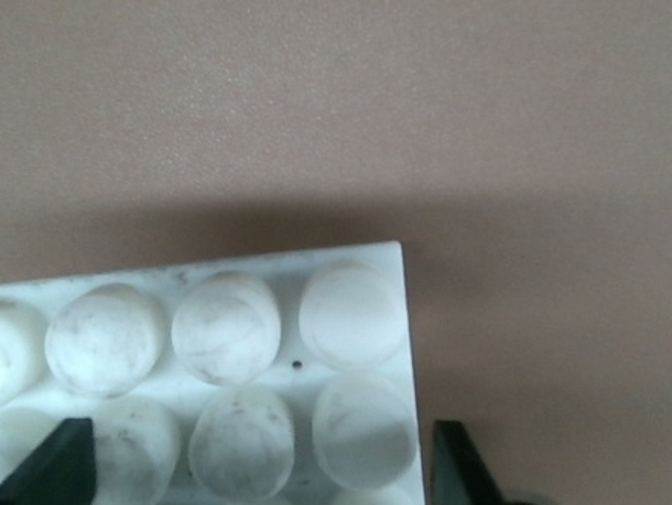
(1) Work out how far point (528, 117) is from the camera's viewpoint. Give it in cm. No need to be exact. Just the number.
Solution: 16
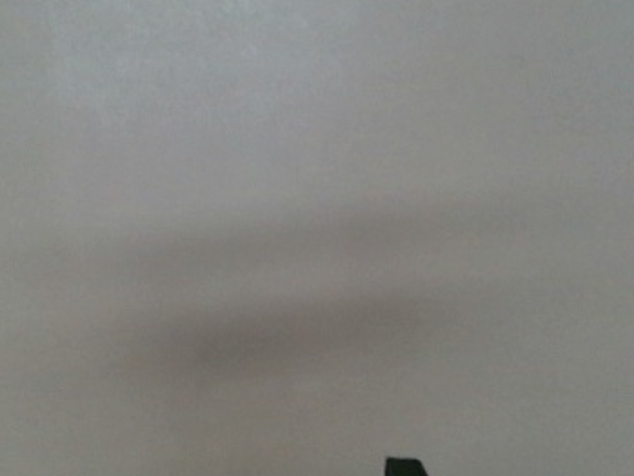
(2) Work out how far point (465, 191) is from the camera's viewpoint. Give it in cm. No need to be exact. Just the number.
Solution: 59
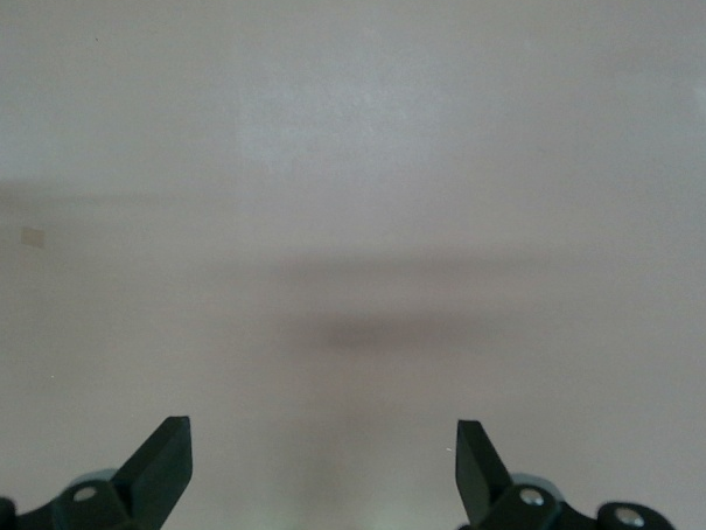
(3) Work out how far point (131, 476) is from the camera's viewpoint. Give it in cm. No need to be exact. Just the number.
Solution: 12
